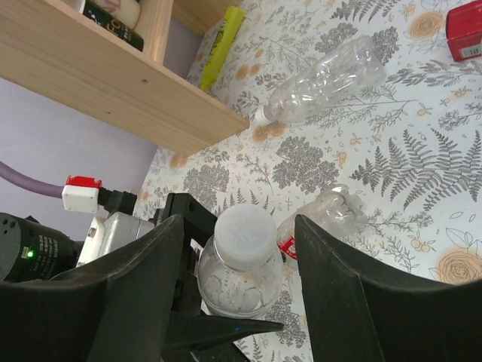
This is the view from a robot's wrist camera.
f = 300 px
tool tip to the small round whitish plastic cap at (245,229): 0.2 inches
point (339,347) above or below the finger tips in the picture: below
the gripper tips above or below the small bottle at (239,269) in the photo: above
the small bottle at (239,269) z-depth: 6.1 inches
